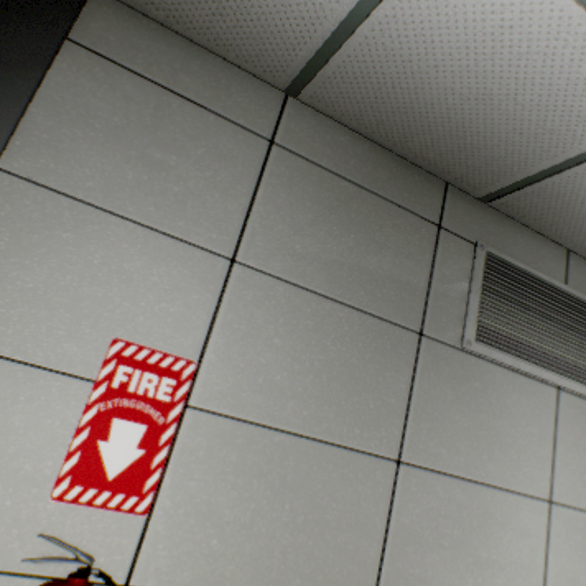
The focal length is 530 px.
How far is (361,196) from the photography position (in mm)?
2075

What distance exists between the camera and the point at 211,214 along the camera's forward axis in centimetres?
181

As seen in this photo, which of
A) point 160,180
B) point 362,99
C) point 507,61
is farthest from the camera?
point 362,99

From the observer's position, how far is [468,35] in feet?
4.83

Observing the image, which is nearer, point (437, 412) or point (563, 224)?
point (437, 412)

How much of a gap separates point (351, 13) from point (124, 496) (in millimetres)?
1556

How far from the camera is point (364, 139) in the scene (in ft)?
6.98

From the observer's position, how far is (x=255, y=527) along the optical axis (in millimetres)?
1714

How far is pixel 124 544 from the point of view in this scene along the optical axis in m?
1.56

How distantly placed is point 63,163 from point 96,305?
0.44 m

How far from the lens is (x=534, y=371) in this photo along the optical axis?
2.29 m

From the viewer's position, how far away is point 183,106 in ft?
5.99

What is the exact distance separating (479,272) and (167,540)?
5.11 ft

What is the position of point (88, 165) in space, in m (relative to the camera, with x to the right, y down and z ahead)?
(-0.62, -0.40, 1.67)

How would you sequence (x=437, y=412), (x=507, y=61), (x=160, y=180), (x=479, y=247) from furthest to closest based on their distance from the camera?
1. (x=479, y=247)
2. (x=437, y=412)
3. (x=160, y=180)
4. (x=507, y=61)

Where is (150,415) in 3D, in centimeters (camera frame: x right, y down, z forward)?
(-41, 35, 164)

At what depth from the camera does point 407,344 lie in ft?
6.74

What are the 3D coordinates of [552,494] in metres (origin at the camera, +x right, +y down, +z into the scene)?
(1.13, 0.86, 2.24)

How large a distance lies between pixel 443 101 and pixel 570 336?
1361mm

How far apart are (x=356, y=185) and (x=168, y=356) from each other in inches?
38.2

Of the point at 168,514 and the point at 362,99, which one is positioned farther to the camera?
the point at 362,99

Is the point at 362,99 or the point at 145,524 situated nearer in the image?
the point at 145,524

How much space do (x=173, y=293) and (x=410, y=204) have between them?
3.46 ft
